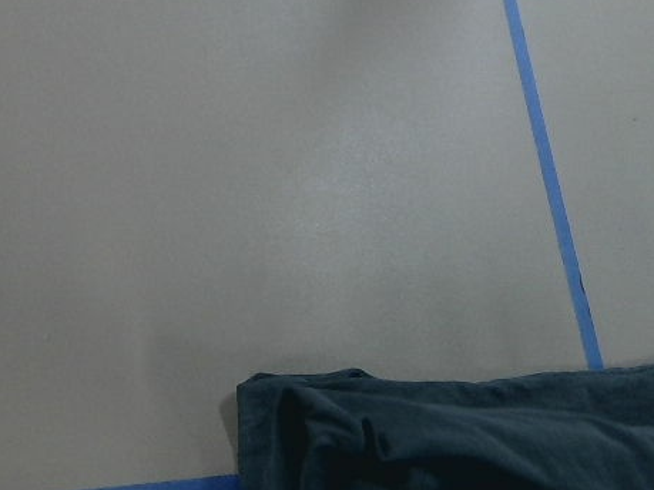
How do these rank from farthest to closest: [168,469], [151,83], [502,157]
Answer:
[502,157] > [151,83] > [168,469]

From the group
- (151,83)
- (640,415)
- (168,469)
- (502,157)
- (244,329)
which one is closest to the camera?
(168,469)

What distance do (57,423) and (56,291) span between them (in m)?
0.053

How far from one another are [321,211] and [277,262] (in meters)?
0.036

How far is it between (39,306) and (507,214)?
0.781 feet

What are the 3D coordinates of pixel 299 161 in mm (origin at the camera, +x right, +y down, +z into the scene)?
(-13, -41, 327)

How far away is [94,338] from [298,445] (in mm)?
94

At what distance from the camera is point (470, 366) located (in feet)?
1.062

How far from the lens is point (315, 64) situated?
348 mm

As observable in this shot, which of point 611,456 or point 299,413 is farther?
point 611,456

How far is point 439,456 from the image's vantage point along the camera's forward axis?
0.274m

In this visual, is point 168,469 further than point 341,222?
No

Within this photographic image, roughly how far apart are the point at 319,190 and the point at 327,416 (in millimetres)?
112

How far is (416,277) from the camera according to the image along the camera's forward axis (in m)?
0.329

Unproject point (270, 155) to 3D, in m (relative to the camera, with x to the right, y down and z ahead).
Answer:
(-0.028, -0.043, 0.322)

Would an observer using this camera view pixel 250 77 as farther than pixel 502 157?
No

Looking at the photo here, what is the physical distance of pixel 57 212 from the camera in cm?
27.9

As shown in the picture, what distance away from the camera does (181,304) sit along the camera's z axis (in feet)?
0.934

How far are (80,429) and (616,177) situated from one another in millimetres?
321

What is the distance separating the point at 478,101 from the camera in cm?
37.8

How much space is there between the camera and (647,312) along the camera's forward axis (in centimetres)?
37.3

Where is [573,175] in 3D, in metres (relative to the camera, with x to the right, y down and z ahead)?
(0.140, -0.039, 0.385)

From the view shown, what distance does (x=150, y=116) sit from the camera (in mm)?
307
